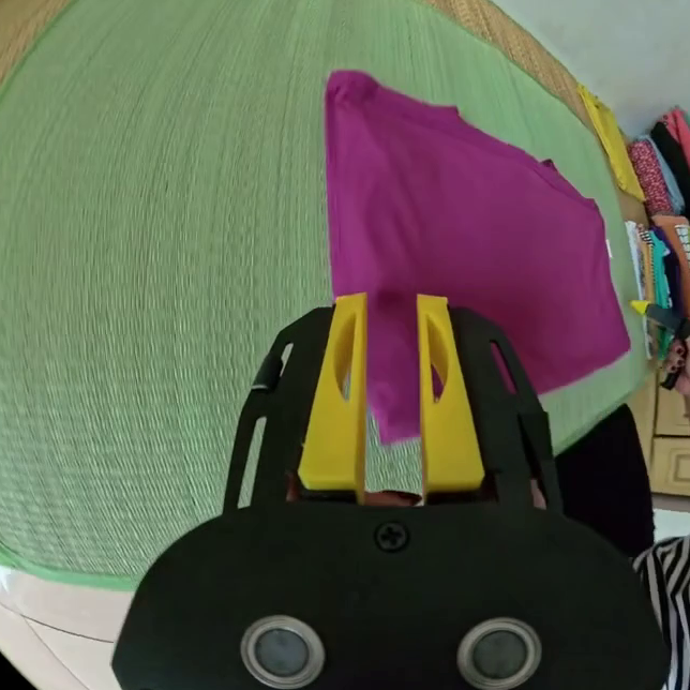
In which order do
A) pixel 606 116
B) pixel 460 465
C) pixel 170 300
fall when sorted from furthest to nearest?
pixel 606 116, pixel 170 300, pixel 460 465

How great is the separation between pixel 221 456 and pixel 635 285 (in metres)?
0.974

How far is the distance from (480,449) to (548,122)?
2.338 feet

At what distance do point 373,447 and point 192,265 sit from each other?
19.7 cm

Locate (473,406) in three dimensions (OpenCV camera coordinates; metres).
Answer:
(0.035, 0.018, 0.077)

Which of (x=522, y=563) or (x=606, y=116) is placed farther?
(x=606, y=116)

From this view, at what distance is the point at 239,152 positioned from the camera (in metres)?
0.214

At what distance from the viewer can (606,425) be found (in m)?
0.408

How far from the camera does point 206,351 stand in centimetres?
20.4

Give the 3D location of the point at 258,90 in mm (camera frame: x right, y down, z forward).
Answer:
(-92, -234, 216)

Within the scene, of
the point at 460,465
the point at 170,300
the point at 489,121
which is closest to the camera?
the point at 460,465

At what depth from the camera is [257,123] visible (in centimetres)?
21.8

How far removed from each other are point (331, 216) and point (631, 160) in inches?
54.96

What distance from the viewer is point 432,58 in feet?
0.988

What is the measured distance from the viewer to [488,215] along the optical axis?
291 millimetres

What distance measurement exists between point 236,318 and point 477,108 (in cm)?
44.0

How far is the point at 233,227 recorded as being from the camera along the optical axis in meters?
0.214

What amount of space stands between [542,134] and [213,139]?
0.576 meters

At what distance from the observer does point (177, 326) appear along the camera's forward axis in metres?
0.197

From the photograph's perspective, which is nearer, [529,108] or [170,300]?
[170,300]

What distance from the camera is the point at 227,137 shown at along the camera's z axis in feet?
0.686

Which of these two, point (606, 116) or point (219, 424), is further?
point (606, 116)

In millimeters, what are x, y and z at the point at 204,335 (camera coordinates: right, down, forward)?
(-100, -5, 204)
